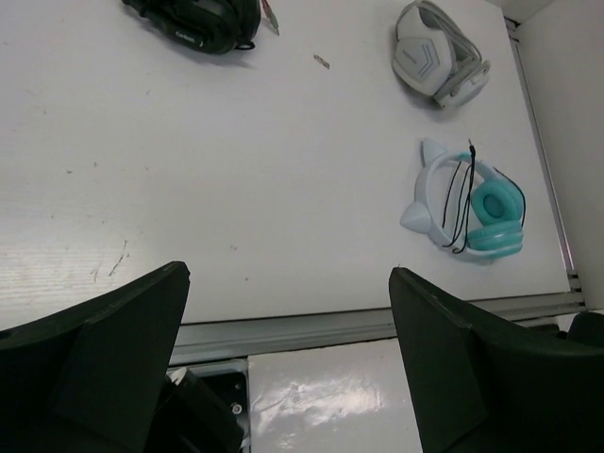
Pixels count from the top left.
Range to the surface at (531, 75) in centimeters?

It's 93.3cm away.

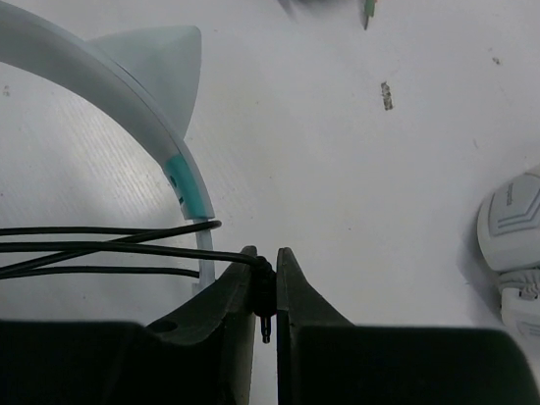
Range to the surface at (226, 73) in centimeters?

It's 35.3cm away.

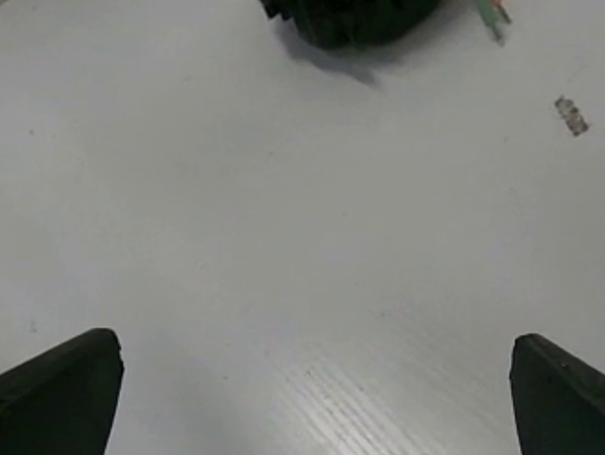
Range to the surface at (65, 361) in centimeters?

It's 12.3cm away.

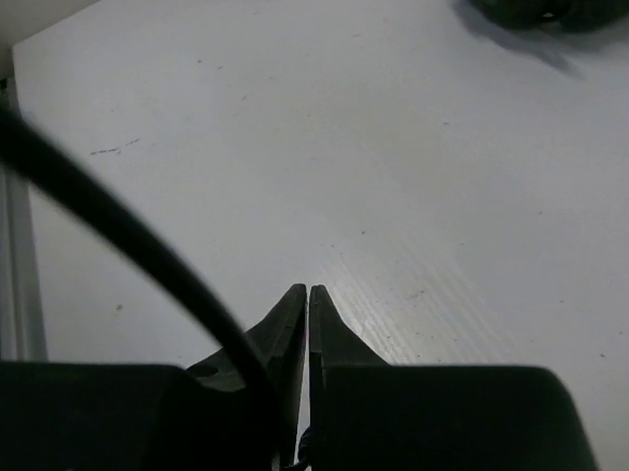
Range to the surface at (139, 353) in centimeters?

It's 21.6cm away.

